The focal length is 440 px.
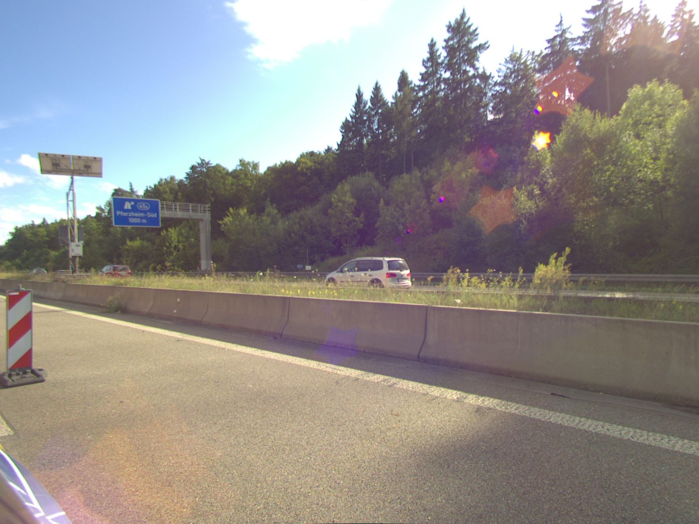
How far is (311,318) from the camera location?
870cm

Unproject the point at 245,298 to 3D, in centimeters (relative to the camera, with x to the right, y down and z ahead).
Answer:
(-247, 85, 1047)

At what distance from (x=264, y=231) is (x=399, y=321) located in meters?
43.3

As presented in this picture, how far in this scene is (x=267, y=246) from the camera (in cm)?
4703

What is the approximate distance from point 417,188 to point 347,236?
7.90m

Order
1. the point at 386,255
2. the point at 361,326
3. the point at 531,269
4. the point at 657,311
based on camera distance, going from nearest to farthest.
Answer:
1. the point at 657,311
2. the point at 361,326
3. the point at 531,269
4. the point at 386,255

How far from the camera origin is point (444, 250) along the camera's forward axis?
1320 inches

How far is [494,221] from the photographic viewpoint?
26792mm

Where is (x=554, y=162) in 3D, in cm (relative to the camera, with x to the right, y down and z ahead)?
(1217, -573, 2542)

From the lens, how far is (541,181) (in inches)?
1193

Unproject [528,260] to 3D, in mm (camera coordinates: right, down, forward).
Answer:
(11599, -67, 27791)

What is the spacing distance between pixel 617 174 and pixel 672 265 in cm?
772

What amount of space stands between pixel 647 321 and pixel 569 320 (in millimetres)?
812

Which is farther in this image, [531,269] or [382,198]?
[382,198]

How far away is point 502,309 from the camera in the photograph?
21.1ft

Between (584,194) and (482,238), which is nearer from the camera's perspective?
(584,194)

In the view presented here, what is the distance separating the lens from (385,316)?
7332mm

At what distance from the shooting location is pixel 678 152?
21.2 meters

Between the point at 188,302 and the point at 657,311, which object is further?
the point at 188,302

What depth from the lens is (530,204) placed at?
26.7m

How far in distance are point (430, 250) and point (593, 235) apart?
13.1 metres

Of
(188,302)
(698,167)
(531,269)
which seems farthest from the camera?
(531,269)

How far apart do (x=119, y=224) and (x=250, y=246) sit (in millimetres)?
13502
